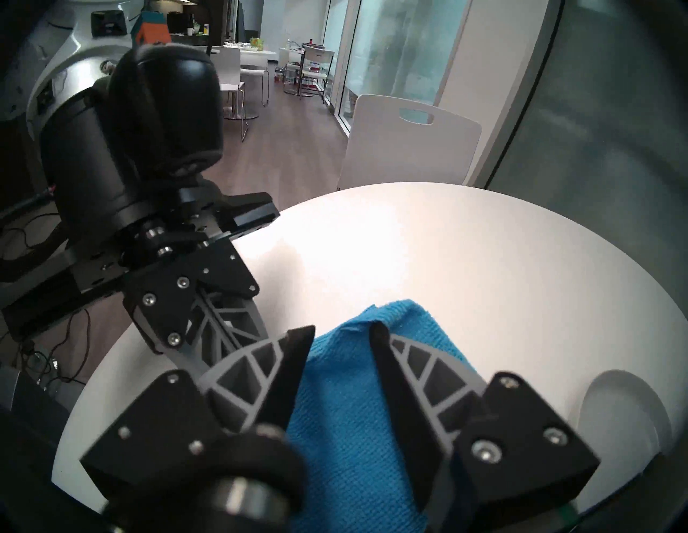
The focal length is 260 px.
Prompt: Camera distance of pixel (442, 73)? (in cm) Number only.
Response: 137.1

Prompt: Tell me the distance from the viewpoint to pixel (351, 78). (in cm) Number only.
Response: 319.1

Prompt: What's the camera's distance to pixel (233, 211)? (in cm) Number only.
Response: 14.2

